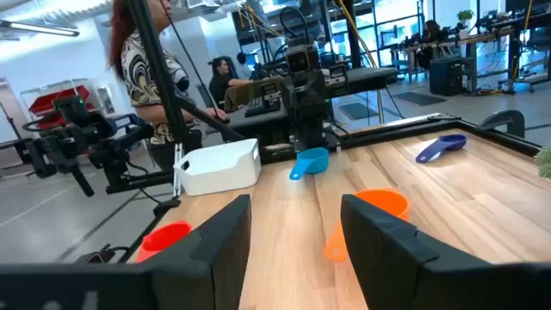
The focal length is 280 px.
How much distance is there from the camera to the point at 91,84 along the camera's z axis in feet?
14.83

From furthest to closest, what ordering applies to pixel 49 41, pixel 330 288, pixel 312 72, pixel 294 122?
pixel 49 41, pixel 294 122, pixel 312 72, pixel 330 288

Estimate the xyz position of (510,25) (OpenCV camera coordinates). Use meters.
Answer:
(3.342, -1.839, 3.888)

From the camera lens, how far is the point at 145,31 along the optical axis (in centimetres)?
68.3

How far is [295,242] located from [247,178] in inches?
10.43

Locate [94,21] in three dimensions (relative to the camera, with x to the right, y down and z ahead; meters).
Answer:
(-2.855, -2.176, 4.447)

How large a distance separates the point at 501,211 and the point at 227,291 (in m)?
0.45

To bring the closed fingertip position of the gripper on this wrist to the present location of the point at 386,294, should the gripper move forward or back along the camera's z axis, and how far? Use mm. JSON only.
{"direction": "back", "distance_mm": 35}

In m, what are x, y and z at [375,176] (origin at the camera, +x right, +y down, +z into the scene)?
(0.207, 0.040, 0.560)

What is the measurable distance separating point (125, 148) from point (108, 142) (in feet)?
0.18

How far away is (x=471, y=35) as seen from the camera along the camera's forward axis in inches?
163.34

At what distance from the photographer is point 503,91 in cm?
397.4

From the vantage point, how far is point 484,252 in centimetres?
31.8

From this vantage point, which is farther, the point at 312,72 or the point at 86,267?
the point at 312,72

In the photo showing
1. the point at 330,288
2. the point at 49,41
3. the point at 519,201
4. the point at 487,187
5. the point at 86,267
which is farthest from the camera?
the point at 49,41

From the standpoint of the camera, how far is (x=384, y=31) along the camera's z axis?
4.67 meters

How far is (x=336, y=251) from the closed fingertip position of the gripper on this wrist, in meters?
0.24

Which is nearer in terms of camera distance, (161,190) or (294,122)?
(294,122)

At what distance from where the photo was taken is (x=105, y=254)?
0.44 m

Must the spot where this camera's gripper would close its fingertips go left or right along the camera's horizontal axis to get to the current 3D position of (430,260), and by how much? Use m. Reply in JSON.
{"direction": "right", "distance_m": 0.024}

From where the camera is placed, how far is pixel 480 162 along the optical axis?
0.52 metres

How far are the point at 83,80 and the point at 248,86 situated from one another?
406.5 centimetres

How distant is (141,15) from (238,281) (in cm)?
76.4

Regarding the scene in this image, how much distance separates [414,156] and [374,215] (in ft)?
1.96

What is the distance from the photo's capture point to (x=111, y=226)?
8.468 ft

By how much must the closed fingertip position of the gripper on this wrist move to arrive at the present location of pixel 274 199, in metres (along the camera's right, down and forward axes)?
(-0.007, 0.068, 0.460)

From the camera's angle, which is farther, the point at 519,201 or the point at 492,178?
the point at 492,178
